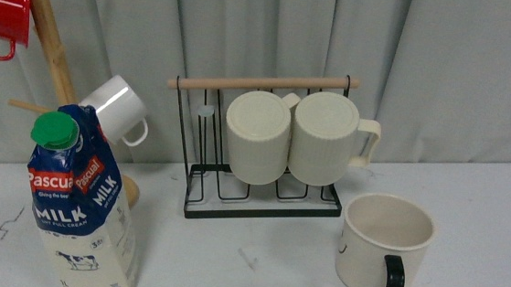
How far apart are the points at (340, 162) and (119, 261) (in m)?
0.281
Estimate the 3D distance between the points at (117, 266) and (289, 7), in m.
0.379
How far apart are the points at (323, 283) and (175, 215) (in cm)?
23.5
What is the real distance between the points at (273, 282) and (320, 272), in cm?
5.8
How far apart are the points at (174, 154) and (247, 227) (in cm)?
16.3
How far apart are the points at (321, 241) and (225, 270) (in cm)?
13.2
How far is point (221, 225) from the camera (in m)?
0.510
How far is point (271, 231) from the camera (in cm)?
50.1
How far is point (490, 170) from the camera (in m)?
0.668
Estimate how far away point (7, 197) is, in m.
0.595
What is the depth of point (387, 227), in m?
0.422
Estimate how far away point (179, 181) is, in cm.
57.4
